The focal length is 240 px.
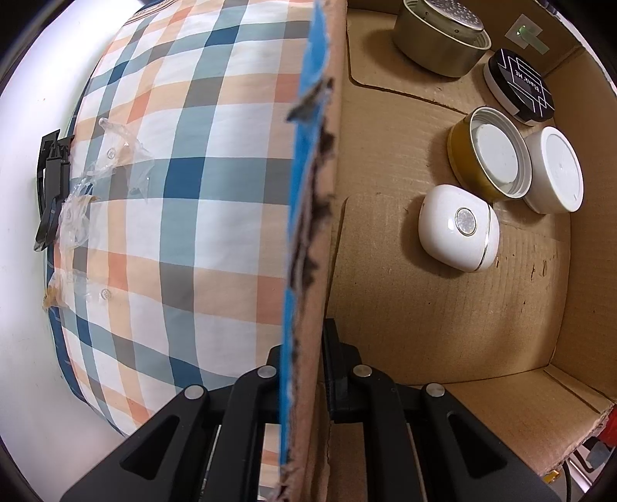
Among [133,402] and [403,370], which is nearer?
[403,370]

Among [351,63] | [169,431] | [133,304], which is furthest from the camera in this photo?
[133,304]

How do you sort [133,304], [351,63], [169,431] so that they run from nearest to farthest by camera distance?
[169,431] < [351,63] < [133,304]

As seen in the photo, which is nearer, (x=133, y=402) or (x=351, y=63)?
(x=351, y=63)

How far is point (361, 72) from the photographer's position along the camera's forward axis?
12.8 cm

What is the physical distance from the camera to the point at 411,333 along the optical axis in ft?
0.446

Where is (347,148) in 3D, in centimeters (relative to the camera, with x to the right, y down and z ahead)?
(2.3, -7.1, 13.4)

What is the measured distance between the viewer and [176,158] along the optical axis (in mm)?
142

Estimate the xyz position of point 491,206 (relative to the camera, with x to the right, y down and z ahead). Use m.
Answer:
(0.131, -0.041, 0.131)

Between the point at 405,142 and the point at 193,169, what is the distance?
145 mm

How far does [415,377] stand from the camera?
138 millimetres

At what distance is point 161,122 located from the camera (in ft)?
0.458

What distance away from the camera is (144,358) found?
15.8cm

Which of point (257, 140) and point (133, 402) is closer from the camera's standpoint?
point (257, 140)

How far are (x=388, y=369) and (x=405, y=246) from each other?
0.080m

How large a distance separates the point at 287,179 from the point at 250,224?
0.036 m

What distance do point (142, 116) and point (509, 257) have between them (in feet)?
1.051

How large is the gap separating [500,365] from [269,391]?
0.185 metres

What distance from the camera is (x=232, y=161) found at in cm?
14.1

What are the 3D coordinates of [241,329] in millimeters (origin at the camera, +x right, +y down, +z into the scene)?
(-46, 44, 149)

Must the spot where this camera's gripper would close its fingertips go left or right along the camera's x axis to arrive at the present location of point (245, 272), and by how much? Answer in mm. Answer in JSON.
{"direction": "left", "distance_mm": 41}

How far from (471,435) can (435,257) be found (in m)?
0.098

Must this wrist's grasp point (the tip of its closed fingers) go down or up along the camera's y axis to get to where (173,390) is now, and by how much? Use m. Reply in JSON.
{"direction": "down", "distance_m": 0.076}

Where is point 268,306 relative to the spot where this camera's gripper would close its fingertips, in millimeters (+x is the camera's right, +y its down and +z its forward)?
(-26, -7, 16)

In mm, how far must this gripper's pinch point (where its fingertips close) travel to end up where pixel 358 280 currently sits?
38

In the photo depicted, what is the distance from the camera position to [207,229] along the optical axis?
14.5 centimetres

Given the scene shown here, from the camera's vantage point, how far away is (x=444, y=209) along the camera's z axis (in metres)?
0.108
